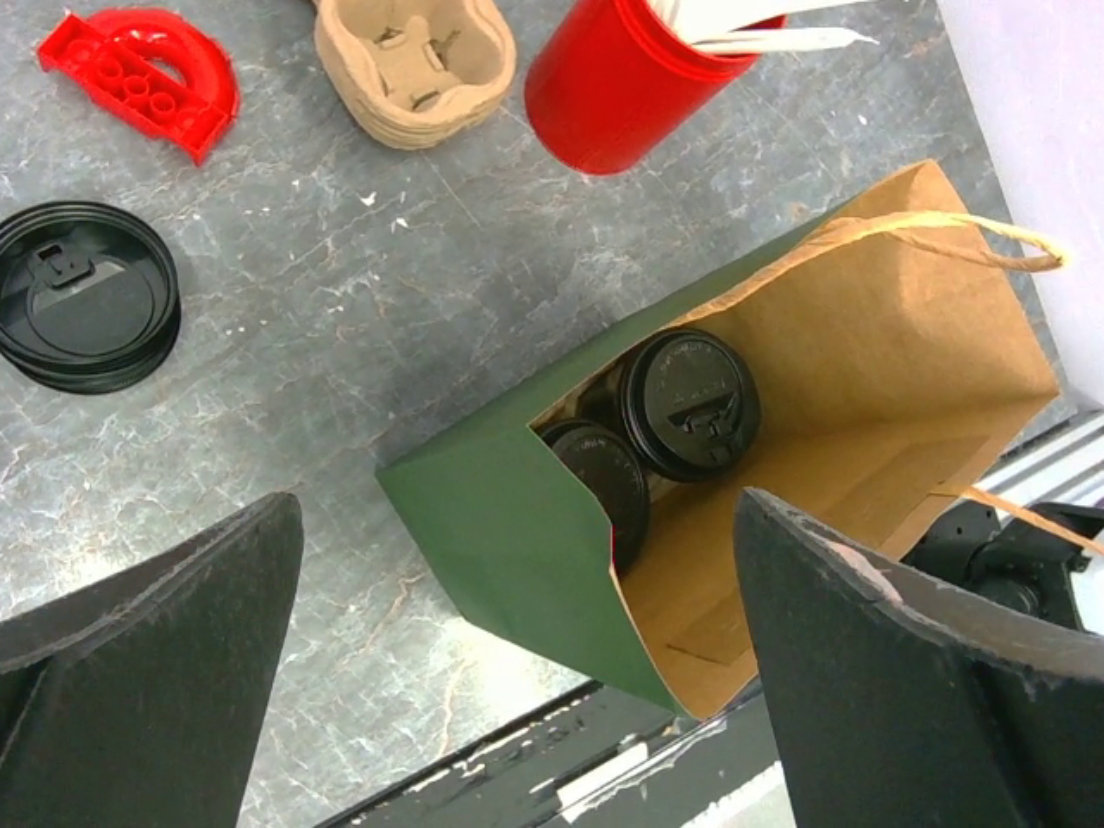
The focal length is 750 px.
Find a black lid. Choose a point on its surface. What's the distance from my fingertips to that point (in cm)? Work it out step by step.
Where the fingertips would meet: pixel (514, 510), depth ≈ 14.9 cm
Black lid: pixel (73, 271), depth ≈ 38.2 cm
Forward = object depth - fingertip depth = 38.2 - 14.9 = 23.3 cm
Right of the fingertips ≈ -23.1 cm
Down from the fingertips ≈ -9.3 cm
Total distance = √(forward² + right² + down²) = √(23.3² + (-23.1)² + (-9.3)²) = 34.1 cm
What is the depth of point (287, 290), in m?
0.461
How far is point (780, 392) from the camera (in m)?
0.435
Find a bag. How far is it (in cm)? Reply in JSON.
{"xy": [870, 318], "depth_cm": 35.1}
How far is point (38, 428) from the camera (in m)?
0.404
